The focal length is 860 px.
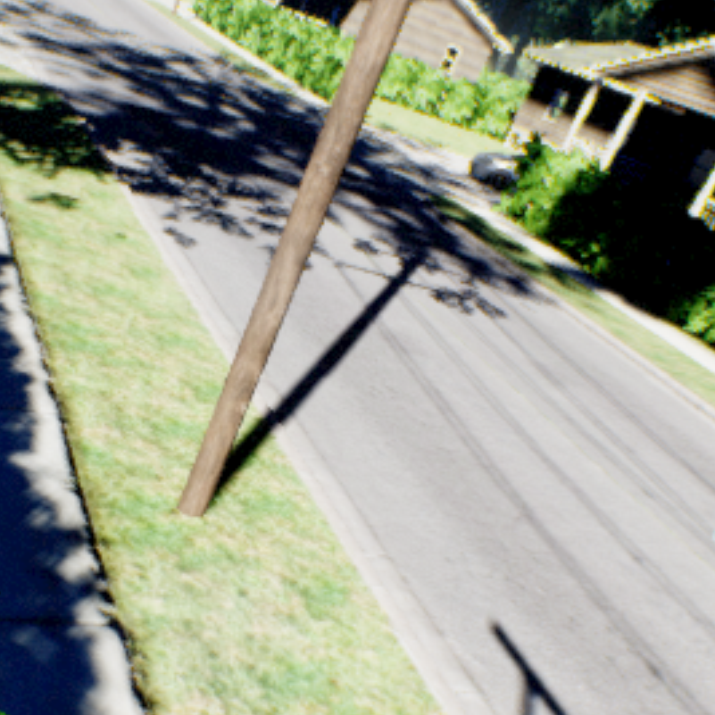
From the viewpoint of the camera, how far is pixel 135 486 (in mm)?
5925

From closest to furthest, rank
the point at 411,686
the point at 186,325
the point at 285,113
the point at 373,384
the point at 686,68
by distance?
the point at 411,686, the point at 186,325, the point at 373,384, the point at 285,113, the point at 686,68

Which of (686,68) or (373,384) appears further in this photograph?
(686,68)

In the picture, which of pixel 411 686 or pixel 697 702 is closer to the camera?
pixel 411 686

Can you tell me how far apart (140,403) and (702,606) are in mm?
5423

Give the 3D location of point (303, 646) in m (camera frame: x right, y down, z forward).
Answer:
(-0.35, 1.79, 5.16)

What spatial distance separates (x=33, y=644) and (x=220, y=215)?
10.3 metres

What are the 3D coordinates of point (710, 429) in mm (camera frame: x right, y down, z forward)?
(5215, 1148, 13807)

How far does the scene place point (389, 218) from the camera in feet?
62.1

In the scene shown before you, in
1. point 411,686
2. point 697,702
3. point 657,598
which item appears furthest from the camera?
point 657,598

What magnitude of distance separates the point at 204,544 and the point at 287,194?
12.3m

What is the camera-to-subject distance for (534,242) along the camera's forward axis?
22.7 m

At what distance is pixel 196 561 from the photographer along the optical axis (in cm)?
546

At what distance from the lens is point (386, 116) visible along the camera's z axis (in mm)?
39335

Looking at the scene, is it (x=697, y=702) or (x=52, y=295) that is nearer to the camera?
(x=697, y=702)

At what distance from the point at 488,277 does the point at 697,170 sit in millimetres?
28406

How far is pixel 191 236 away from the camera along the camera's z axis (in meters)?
12.2

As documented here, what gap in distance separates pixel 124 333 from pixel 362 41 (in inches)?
169

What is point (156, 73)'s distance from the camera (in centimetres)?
2491

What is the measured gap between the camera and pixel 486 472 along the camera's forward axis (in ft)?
29.3

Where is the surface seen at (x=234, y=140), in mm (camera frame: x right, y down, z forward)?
(-2955, -4962, 20035)

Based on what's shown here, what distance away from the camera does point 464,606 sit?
655cm

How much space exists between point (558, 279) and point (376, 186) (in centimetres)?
522
